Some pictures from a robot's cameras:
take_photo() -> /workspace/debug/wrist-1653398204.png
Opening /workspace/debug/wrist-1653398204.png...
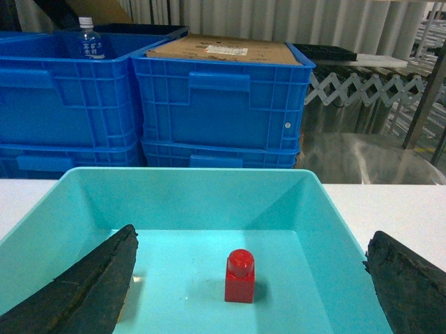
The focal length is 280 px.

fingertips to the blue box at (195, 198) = 28 cm.
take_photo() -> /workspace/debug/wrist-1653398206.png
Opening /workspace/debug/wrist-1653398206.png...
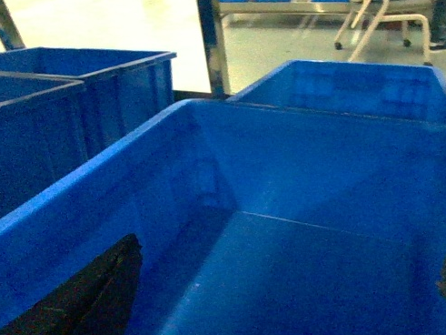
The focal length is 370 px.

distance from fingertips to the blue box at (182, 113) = 37 cm.
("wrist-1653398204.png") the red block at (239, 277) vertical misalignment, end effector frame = Down 16 cm.
